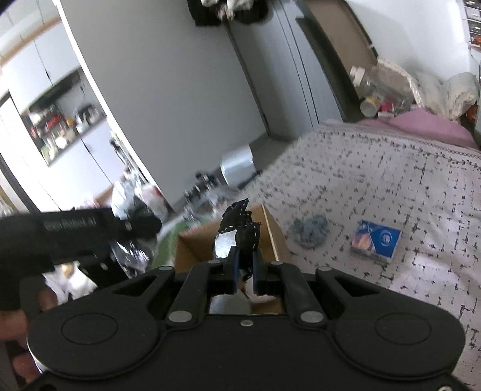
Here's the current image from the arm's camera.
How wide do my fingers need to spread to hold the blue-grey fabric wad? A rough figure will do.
7 cm

